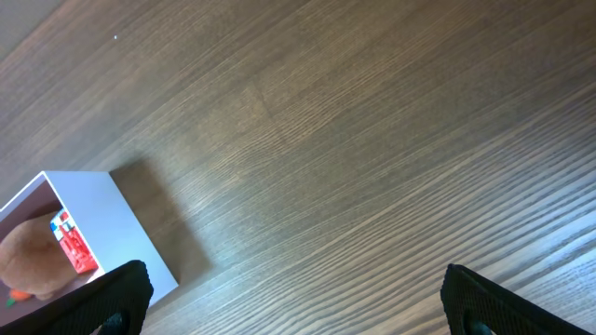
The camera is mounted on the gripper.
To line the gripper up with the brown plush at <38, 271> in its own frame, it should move 0.31 m left and 0.19 m down.
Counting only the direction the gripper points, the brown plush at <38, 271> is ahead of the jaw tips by 0.20 m.
